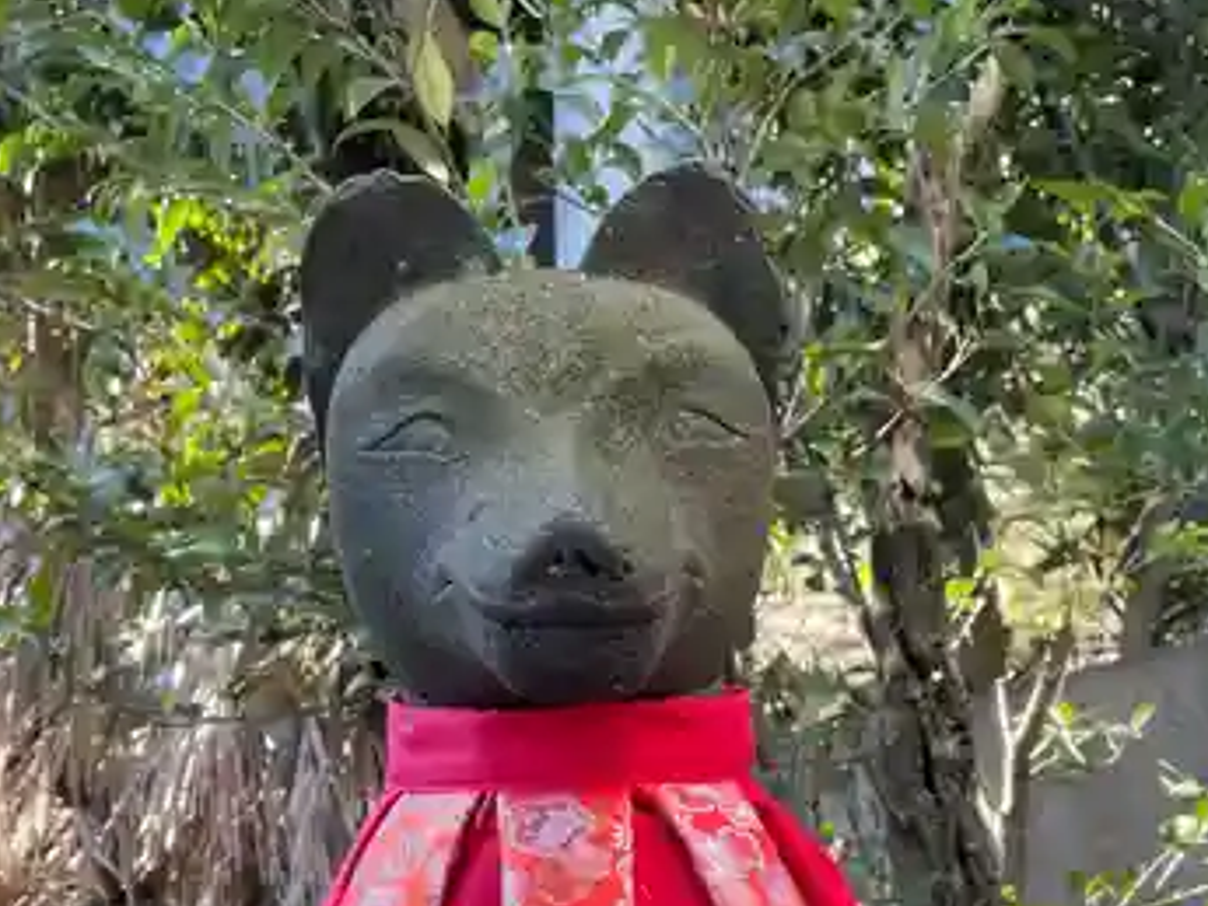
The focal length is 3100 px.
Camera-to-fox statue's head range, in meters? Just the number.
1.34
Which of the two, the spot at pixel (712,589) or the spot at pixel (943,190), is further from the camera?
spot at pixel (943,190)
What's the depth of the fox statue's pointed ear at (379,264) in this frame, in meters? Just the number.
1.43
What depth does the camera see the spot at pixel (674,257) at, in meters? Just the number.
1.45
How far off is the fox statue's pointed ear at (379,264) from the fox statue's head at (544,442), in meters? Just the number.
0.15
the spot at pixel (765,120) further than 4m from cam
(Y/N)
N.
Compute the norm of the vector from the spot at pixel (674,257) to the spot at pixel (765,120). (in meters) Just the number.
0.36
